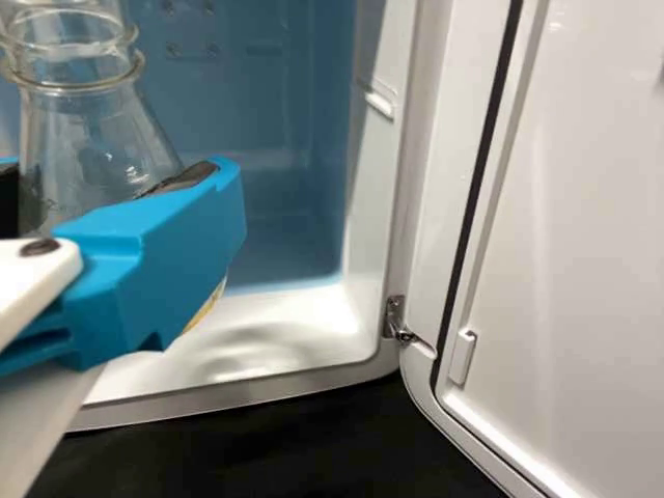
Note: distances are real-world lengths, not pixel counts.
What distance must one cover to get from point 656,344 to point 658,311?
13 millimetres

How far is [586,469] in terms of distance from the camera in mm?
202

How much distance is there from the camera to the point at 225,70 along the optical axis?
0.35m

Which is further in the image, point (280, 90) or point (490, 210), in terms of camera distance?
point (280, 90)

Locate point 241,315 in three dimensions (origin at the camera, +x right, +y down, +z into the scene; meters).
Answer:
(-0.062, 0.047, 0.322)

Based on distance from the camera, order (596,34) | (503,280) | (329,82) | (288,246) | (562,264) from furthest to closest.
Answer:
1. (288,246)
2. (329,82)
3. (503,280)
4. (562,264)
5. (596,34)

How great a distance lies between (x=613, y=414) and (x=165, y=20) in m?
0.36

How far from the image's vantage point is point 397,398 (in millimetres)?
302

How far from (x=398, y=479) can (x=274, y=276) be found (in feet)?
0.56

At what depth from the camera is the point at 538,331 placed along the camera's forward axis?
20.3 centimetres

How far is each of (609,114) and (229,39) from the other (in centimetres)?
27.7

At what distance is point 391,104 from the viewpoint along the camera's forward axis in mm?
222

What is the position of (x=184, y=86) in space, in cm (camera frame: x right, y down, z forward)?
(-11.2, -12.7, 35.4)

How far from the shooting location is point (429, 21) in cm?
19.2

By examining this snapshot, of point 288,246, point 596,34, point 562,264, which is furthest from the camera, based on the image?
point 288,246

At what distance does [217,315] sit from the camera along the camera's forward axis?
0.32 metres

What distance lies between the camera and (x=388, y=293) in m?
0.27

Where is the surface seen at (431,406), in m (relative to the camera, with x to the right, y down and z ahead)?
(0.062, 0.093, 0.271)

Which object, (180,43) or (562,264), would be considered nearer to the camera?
(562,264)

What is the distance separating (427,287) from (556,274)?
71 mm

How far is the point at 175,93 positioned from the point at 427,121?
0.744 ft

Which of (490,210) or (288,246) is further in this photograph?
(288,246)

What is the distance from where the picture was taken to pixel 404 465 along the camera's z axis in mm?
264
